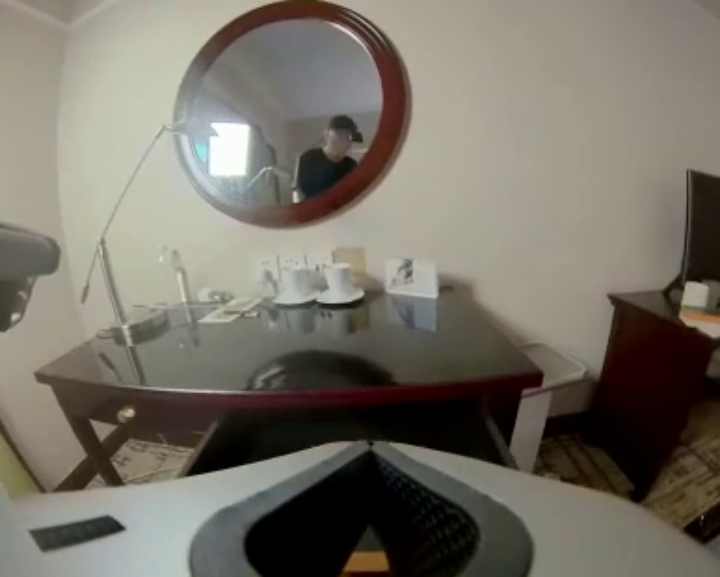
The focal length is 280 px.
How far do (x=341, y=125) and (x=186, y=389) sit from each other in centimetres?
82.5

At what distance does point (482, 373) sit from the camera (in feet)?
1.331

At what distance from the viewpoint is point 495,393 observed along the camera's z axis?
0.385 m

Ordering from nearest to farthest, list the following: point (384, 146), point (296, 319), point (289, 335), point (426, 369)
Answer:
1. point (426, 369)
2. point (289, 335)
3. point (296, 319)
4. point (384, 146)

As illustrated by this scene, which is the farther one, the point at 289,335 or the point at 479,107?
the point at 479,107

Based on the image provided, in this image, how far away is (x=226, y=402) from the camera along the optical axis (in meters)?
0.413

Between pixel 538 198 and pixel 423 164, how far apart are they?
402mm

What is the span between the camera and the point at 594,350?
914mm

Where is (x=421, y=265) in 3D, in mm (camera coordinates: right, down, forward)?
(176, -67, 795)

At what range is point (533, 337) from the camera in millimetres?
924

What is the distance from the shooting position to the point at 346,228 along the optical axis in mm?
894

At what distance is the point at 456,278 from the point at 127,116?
140.4cm

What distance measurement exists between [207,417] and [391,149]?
842 mm

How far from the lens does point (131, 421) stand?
0.468m

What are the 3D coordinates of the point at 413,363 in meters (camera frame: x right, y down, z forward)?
(0.092, 0.128, 0.463)

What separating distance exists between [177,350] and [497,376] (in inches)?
25.86

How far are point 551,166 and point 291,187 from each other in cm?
86.4

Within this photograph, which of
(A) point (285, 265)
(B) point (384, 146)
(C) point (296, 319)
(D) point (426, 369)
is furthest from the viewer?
(A) point (285, 265)

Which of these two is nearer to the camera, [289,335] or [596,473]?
[289,335]

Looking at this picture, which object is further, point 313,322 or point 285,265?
point 285,265

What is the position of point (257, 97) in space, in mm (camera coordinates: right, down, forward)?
(-338, -634, 807)

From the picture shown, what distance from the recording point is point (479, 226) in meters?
0.858

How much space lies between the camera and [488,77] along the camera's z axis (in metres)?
0.746
